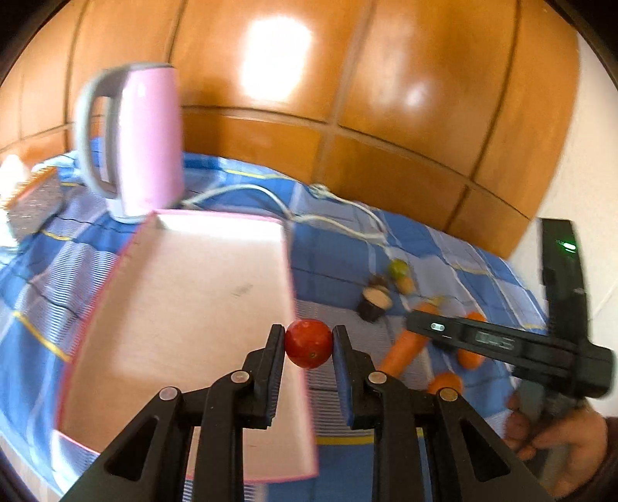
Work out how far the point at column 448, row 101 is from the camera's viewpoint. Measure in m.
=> 0.355
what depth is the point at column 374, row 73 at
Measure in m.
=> 0.336
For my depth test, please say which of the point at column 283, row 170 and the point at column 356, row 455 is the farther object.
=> point at column 283, row 170
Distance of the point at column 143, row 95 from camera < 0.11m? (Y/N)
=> N
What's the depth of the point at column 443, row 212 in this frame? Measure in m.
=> 0.538
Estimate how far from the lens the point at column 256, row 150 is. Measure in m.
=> 0.443
